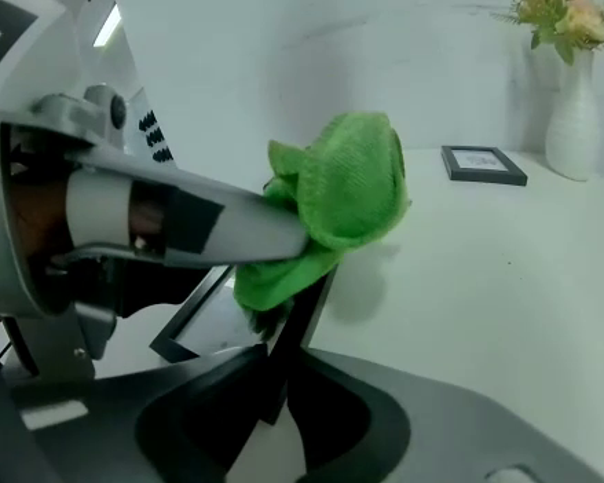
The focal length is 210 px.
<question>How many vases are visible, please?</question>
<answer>There is one vase.</answer>
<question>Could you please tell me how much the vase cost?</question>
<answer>I can't tell the vase's price from the photo.</answer>
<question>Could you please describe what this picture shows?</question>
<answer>A robot gripper holds a crumpled green cloth near a white surface, with dark-framed items and a white vase of flowers in view.</answer>
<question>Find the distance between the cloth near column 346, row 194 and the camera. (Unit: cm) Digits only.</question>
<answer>8.3</answer>
